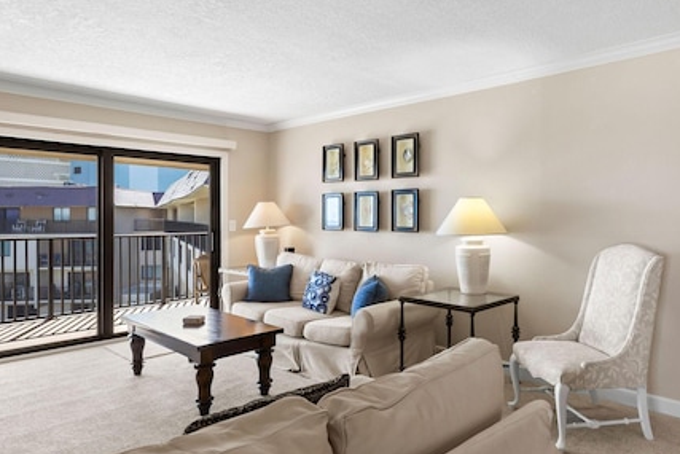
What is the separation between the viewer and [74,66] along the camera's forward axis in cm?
399

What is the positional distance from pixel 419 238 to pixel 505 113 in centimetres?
138

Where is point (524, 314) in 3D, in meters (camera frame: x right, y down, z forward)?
(1.48, 0.70, 3.79)

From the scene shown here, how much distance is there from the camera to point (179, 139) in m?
5.52

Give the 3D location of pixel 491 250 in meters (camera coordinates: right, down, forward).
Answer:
(1.28, 0.20, 4.02)

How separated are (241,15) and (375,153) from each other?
2231mm

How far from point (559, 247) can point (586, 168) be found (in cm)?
62

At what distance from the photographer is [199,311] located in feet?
13.7

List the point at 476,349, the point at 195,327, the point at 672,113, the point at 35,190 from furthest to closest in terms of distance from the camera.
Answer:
the point at 35,190 → the point at 195,327 → the point at 672,113 → the point at 476,349

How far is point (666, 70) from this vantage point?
297cm

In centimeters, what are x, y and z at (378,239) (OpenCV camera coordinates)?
(40, 13, 494)

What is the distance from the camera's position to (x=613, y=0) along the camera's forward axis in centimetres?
248

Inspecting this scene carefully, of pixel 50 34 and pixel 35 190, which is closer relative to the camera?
pixel 50 34

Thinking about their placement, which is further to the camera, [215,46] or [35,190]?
[35,190]

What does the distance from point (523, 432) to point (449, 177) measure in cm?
322

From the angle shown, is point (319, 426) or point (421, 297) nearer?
point (319, 426)

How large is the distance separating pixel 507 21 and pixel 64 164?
472cm

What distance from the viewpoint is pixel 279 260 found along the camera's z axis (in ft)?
17.4

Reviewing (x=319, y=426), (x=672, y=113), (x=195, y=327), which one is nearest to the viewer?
(x=319, y=426)

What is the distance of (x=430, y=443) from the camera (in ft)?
3.77

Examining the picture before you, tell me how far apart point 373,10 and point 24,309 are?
531cm

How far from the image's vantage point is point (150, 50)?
11.7ft

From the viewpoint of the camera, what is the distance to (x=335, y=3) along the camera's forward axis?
2.71m
